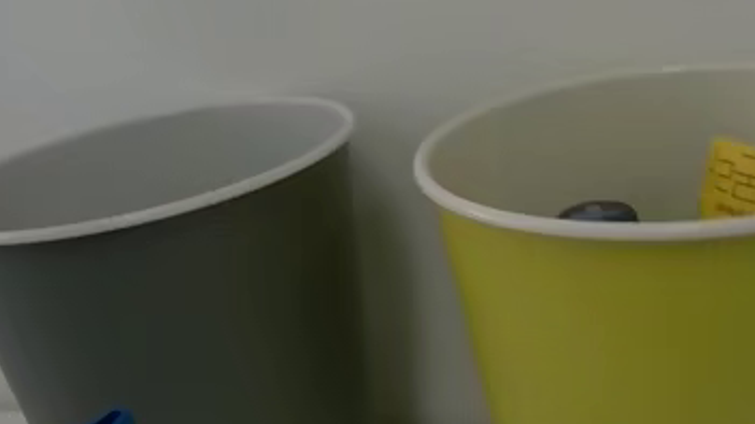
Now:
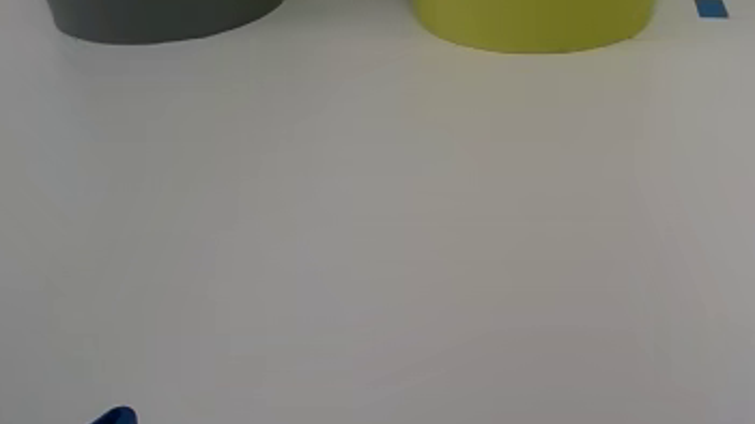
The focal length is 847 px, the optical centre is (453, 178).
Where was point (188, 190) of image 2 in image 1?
out of view
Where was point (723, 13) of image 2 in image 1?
out of view
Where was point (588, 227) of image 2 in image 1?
out of view
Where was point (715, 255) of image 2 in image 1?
out of view
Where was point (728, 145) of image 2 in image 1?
out of view
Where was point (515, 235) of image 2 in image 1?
out of view
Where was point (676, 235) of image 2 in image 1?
out of view
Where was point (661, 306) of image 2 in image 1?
out of view
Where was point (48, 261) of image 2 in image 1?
out of view
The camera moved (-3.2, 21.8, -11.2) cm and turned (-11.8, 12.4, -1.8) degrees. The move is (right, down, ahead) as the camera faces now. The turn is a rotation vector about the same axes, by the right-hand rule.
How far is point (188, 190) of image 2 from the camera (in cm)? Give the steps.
Match in image 1: out of view, so can't triangulate
Depth by eye ≈ 37.8 cm
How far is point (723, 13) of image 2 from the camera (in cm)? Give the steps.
Match in image 1: out of view, so can't triangulate
Depth by eye ≈ 54.8 cm
